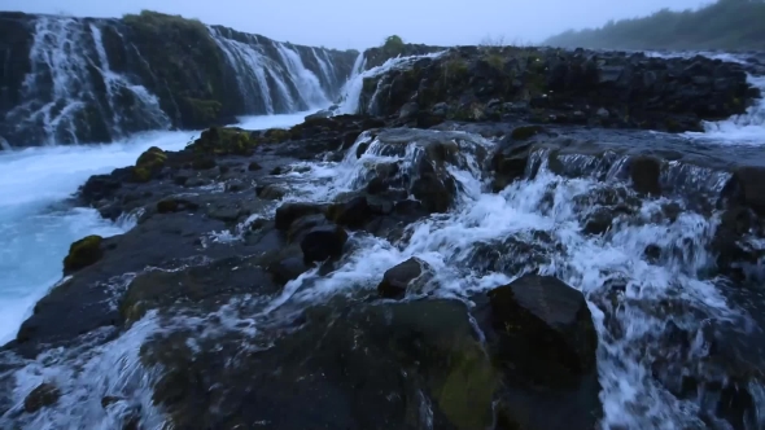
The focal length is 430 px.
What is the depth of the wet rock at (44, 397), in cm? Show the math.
Edges: (23, 408), (59, 389)
Physical size ≈ 34.3 cm
Size in the image = √((59 - 23)² + (408 - 389)²) = 41 px
Distance from the camera = focal length × physical size / size in the image = 430 × 34.3 / 41 = 359.7 cm
